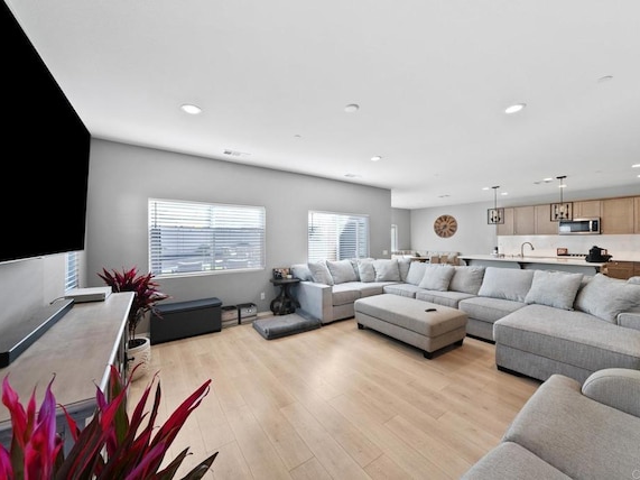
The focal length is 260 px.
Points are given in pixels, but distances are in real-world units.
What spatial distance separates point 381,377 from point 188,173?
3660 millimetres

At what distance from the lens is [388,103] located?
2446 mm

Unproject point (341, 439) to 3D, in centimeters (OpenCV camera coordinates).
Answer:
(14, 134, 176)

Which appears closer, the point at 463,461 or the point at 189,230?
the point at 463,461

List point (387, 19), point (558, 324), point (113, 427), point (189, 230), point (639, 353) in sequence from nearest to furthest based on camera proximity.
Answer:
point (113, 427)
point (387, 19)
point (639, 353)
point (558, 324)
point (189, 230)

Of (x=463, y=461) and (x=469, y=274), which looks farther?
(x=469, y=274)

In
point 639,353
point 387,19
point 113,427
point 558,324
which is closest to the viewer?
point 113,427

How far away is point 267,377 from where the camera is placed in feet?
8.35

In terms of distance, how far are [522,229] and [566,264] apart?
13.1ft

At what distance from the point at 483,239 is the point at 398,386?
7863mm

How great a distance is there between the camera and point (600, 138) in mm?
3269

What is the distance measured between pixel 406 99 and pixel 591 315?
9.44 ft

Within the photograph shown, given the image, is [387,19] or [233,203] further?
[233,203]

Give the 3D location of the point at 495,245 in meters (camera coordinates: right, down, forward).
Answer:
(5.54, 0.16, 8.32)

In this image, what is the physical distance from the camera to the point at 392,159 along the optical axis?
4164mm

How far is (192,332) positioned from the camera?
11.6 feet

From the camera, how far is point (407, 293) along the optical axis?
14.1 ft

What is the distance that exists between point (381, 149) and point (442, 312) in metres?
2.28

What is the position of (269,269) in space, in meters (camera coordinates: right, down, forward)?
(-0.90, 0.53, 4.59)

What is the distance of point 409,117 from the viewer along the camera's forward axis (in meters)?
2.72

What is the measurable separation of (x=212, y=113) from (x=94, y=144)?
72.1 inches

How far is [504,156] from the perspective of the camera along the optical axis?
3983 millimetres

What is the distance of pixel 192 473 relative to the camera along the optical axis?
0.61 meters
